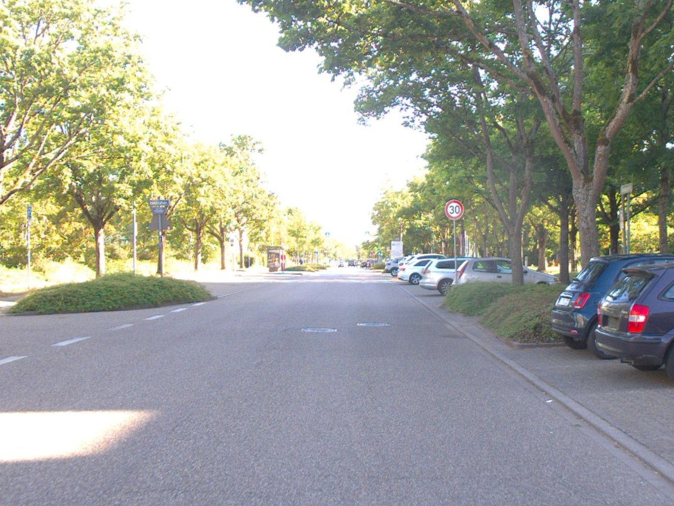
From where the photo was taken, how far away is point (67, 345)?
1466cm

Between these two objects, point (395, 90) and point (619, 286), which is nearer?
point (619, 286)

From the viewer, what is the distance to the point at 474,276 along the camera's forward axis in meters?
27.7

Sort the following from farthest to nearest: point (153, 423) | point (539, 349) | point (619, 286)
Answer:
point (539, 349) → point (619, 286) → point (153, 423)

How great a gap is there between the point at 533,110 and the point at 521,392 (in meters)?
9.56

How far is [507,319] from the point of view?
15.6 metres

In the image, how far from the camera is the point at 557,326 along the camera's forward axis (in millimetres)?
12947

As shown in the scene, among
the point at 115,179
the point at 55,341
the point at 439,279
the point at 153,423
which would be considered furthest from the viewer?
the point at 115,179

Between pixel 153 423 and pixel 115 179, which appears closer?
pixel 153 423

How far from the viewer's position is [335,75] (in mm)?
17636

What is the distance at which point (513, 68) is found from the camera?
15.7 m

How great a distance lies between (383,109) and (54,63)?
1022 centimetres

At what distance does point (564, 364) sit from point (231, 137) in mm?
50883

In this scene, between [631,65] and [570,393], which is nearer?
[570,393]

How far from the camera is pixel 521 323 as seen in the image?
14.8 metres

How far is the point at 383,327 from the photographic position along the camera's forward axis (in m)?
18.5

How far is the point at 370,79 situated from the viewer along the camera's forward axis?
2597 centimetres

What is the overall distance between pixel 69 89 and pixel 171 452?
22.3m

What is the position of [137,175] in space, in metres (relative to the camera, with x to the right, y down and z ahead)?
(-9.56, -3.52, 40.03)

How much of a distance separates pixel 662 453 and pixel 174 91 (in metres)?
23.6

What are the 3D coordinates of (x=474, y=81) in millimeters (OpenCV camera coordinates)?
(3824, -4520, 22571)

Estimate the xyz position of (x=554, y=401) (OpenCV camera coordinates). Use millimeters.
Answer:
(2425, 1577, 8996)

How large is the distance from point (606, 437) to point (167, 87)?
2286 centimetres
